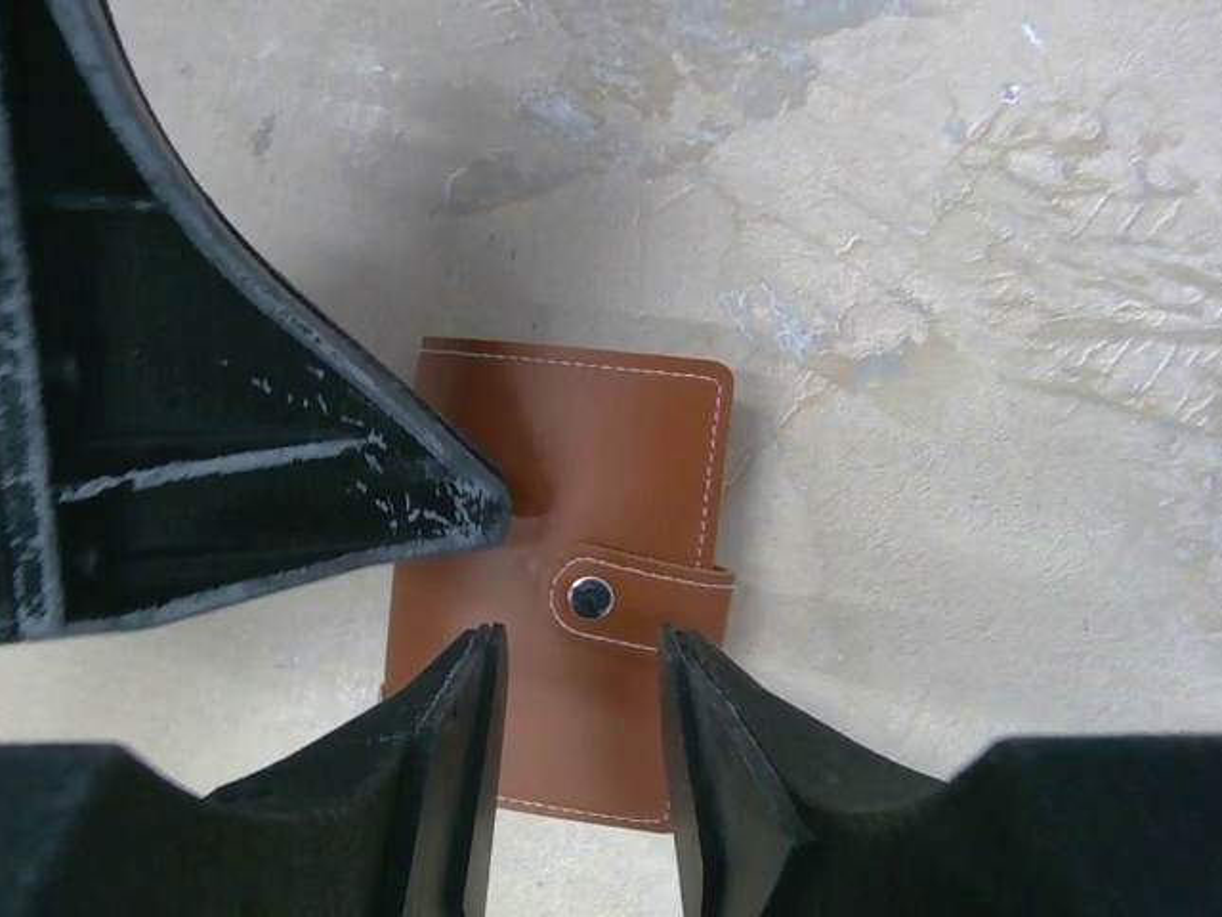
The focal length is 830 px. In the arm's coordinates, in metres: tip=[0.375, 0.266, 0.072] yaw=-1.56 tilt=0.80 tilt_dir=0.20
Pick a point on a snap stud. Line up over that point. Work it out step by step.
Snap stud: at (590, 598)
Where the gripper would land: (610, 589)
Offset right in the image ≈ -0.004 m
Offset up in the image ≈ -0.002 m
Image right, in the arm's axes = (cos(yaw), sin(yaw)) = (cos(-1.56), sin(-1.56)) = (0.011, -1.000)
Image up, in the arm's axes = (-sin(yaw), cos(yaw)) = (1.000, 0.011)
Move = offset right × image right + offset up × image up = -0.004 × (0.011, -1.000) + (-0.002) × (1.000, 0.011) = (-0.002, 0.004) m
Goal = tip + move = (0.375, 0.266) + (-0.002, 0.004) = (0.373, 0.270) m
Length of the move = √((-0.002)² + 0.004²) = 0.004 m
Lined up before moving (within 0.02 m)? 0.004 < 0.02, so yes
